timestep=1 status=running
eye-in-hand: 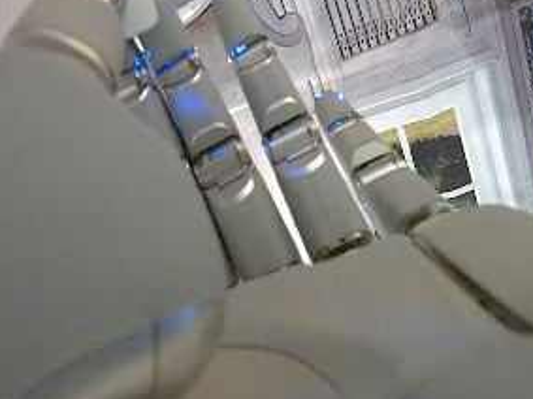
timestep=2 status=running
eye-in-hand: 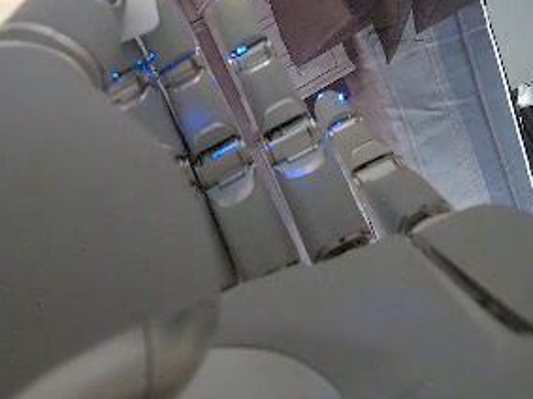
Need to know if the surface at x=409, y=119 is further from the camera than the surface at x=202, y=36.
Yep.
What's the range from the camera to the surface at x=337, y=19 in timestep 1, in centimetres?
The surface at x=337, y=19 in timestep 1 sits about 63.2 cm away.
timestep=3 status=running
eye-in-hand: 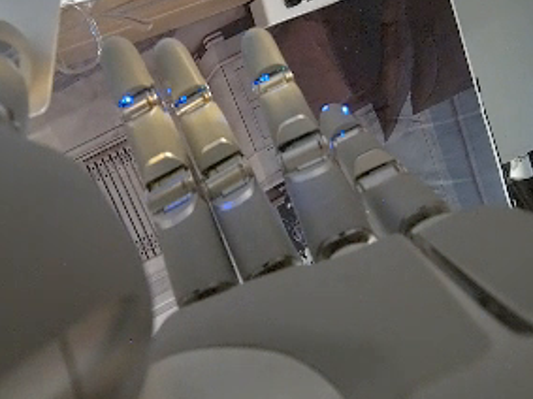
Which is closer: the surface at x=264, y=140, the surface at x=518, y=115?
Should be the surface at x=264, y=140.
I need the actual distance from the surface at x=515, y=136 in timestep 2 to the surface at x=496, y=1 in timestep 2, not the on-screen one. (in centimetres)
The distance is about 107.8 cm.
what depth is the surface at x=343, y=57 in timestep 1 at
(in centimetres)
It's 65.4 cm away.
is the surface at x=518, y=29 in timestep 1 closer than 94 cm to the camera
Yep.
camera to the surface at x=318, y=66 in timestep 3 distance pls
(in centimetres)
It's about 76.4 cm away.
